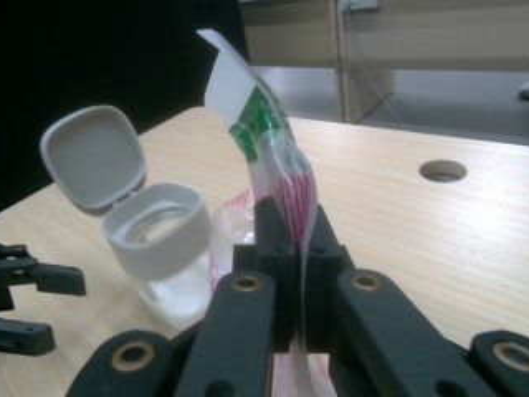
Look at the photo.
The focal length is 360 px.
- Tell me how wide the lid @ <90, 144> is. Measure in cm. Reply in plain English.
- The lid @ <90, 144> is approximately 8cm in width.
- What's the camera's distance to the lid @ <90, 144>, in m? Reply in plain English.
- Seen from the camera, the lid @ <90, 144> lies at a depth of 0.28m.
